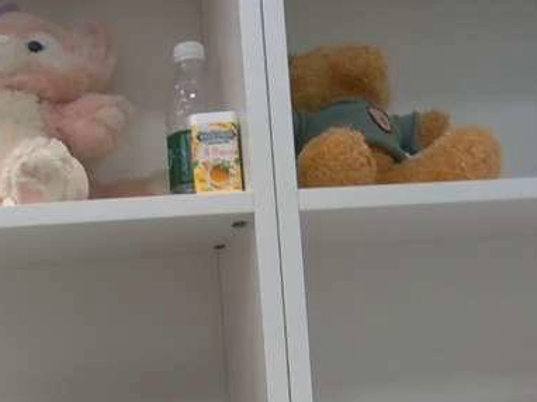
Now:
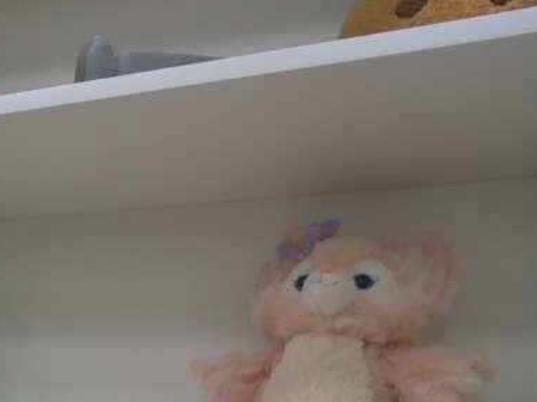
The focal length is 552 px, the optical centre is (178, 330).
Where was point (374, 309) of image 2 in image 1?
[45, 69]
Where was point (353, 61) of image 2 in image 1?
out of view
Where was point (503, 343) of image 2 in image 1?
[161, 118]
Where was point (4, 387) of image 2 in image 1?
out of view
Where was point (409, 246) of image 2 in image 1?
[75, 25]
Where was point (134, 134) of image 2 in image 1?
out of view
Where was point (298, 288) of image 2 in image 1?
out of view
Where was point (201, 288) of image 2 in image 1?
out of view
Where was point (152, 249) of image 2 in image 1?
out of view
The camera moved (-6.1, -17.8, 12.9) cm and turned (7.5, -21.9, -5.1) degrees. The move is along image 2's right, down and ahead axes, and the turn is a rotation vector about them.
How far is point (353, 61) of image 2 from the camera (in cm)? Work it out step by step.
Same point in image 1: out of view, so can't triangulate
Depth: about 38.2 cm
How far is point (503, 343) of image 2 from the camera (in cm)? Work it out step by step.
Same point in image 1: (161, 118)
Lens distortion: small
Without the rotation = (161, 118) rotated by (-7.5, 21.9, 5.1) degrees = (393, 195)
Parallax in y = 195 - 343 = -148 px
Pixels from centre = 195 - 330 = -135 px
Depth = (focal length * move down - pixels from centre * move ahead) / parallax = (552 * (-17.8) - (-135) * 12.9) / (-148) = (-9825.6 - (-1741.5)) / (-148) = -8084.1 / (-148) = 54.6 cm
